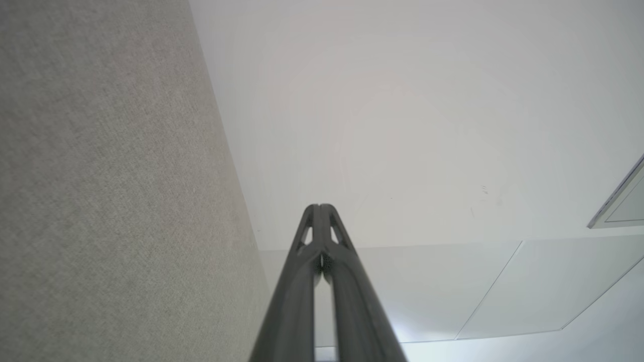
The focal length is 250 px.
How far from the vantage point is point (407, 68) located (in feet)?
1.521

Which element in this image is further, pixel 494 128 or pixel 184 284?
pixel 494 128

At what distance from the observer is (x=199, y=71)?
31.2 centimetres

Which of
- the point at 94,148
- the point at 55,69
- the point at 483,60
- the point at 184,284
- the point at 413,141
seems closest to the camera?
the point at 55,69

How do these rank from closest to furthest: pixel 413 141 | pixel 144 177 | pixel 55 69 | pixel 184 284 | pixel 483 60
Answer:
pixel 55 69, pixel 144 177, pixel 184 284, pixel 483 60, pixel 413 141

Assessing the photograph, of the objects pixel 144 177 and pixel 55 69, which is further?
pixel 144 177

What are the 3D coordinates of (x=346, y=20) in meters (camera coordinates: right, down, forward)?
(0.043, -0.282, 0.425)

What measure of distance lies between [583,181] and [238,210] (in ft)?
2.711

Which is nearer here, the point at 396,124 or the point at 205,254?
the point at 205,254

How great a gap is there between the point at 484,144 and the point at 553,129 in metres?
0.150

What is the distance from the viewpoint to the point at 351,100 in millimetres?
499

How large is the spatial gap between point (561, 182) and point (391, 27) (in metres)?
0.577

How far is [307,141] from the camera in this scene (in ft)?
1.823

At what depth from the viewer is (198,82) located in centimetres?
30.6

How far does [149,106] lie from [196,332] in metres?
0.235

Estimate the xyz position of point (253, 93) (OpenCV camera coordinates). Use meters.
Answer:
(-0.139, -0.180, 0.498)

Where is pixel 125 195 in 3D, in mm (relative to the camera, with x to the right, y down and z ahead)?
(-144, 11, 178)

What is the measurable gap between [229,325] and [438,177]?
20.71 inches

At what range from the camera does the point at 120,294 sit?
173mm

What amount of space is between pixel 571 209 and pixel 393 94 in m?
0.614

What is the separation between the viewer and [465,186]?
61.2 centimetres

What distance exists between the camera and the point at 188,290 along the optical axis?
253mm

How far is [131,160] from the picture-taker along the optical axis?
7.30 inches
